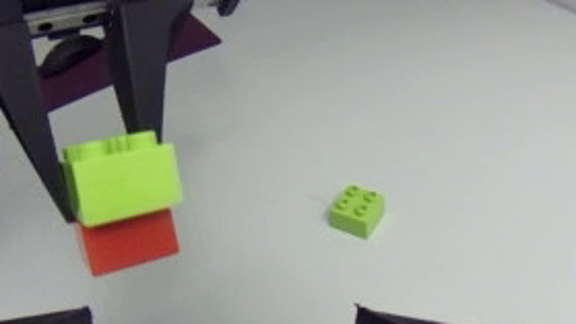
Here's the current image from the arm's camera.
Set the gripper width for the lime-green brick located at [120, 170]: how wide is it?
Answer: 3.3 cm
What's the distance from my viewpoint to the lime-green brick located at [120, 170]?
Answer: 13.5 cm
